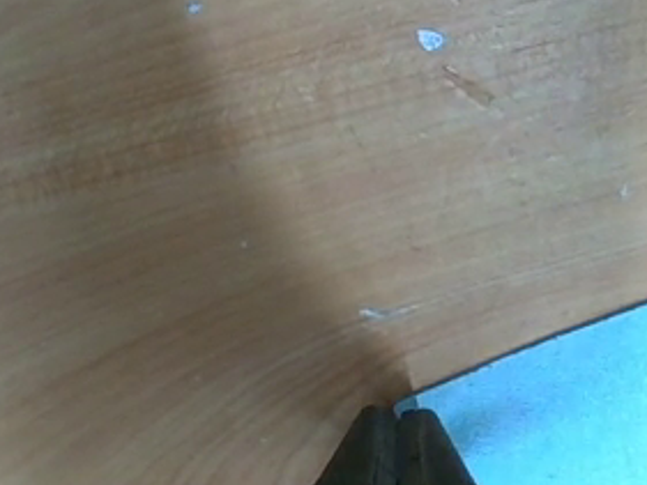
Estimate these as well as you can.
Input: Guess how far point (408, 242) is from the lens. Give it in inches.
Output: approximately 5.4 inches
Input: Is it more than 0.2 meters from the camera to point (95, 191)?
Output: nope
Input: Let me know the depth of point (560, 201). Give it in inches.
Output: approximately 5.4 inches
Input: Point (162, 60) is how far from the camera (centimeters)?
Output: approximately 11.9 centimeters
